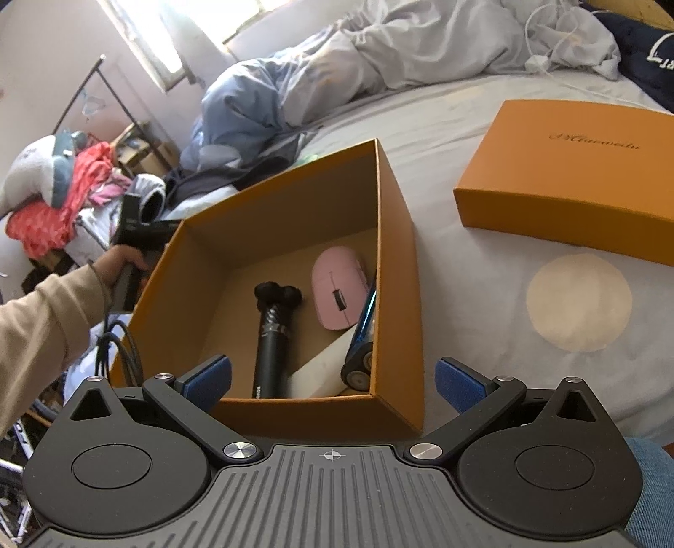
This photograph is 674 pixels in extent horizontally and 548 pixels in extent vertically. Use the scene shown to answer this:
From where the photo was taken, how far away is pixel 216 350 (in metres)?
0.36

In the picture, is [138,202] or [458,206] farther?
[138,202]

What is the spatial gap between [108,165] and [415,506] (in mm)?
1583

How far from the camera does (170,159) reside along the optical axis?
1433mm

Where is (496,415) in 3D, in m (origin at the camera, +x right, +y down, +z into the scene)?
(0.040, 0.032, 0.066)

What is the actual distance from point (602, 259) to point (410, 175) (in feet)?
0.95

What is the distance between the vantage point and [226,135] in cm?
83.2

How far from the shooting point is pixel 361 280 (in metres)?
0.30

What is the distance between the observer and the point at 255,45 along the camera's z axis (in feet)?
3.57

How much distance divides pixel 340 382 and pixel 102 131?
6.737 feet

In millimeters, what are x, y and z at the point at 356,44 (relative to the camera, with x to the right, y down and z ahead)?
(67, -721, 743)

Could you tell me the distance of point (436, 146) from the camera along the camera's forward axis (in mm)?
450

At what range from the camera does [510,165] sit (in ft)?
0.86

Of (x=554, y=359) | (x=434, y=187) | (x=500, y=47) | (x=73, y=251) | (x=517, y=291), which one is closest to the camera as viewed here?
(x=554, y=359)

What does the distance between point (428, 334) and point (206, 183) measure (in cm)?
63.6

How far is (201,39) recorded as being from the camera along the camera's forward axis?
0.98 meters

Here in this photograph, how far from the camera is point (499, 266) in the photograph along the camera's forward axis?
0.26 metres

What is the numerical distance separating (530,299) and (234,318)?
330 millimetres

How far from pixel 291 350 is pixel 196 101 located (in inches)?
60.46

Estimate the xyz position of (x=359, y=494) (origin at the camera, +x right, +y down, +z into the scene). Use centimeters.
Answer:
(0.4, 3.6, 4.5)

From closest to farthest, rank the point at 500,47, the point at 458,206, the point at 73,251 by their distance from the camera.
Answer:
the point at 458,206 → the point at 500,47 → the point at 73,251

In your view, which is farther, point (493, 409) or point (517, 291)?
point (517, 291)

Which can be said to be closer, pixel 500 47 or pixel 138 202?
pixel 138 202
